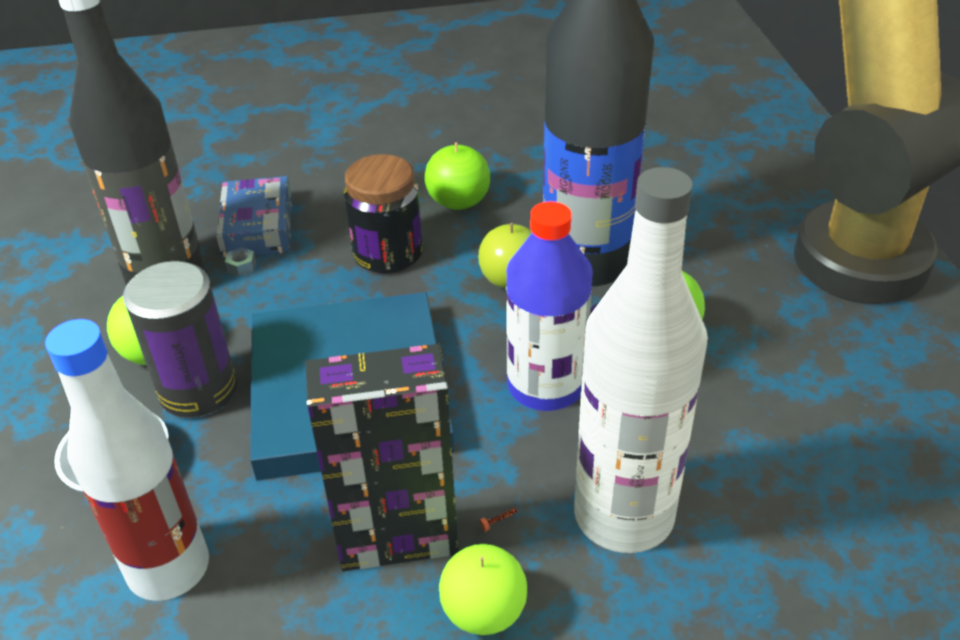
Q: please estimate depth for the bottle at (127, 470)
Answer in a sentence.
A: The camera is 61.8 centimetres from the bottle at (127, 470).
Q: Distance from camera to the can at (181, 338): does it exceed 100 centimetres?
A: No
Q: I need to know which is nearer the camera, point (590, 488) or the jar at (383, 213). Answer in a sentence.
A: It's point (590, 488).
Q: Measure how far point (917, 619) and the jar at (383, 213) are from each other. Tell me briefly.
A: About 54.3 centimetres, straight-line.
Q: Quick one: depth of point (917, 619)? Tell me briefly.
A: 68.6 centimetres, roughly.
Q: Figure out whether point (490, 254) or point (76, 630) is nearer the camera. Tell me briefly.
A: point (76, 630)
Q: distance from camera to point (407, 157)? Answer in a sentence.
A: I'd say 111.6 centimetres.
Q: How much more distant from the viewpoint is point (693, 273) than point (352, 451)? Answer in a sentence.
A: Point (693, 273) sits 32.2 centimetres further back.
